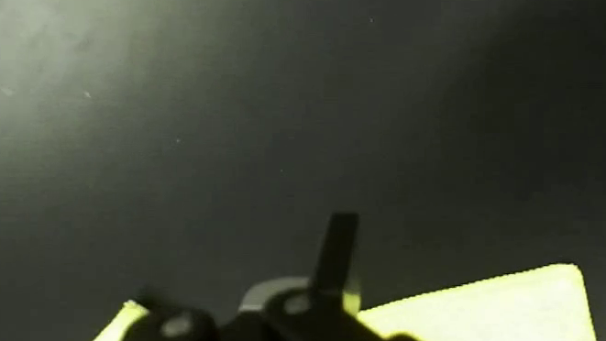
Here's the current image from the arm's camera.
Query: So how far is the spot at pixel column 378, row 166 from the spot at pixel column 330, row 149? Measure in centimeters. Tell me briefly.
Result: About 2.4 centimeters apart.
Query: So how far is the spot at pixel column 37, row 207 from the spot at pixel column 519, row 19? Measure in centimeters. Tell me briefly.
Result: About 24.6 centimeters apart.
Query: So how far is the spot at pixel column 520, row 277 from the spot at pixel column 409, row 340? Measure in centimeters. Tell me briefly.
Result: About 22.2 centimeters apart.
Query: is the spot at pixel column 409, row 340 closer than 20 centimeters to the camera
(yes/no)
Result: Yes
